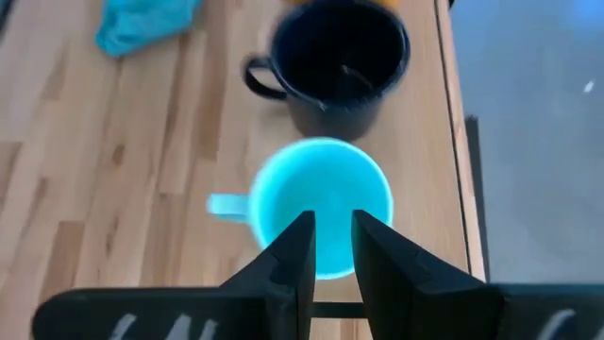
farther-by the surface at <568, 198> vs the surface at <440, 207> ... 92.9 cm
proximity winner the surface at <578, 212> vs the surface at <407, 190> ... the surface at <407, 190>
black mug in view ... yes
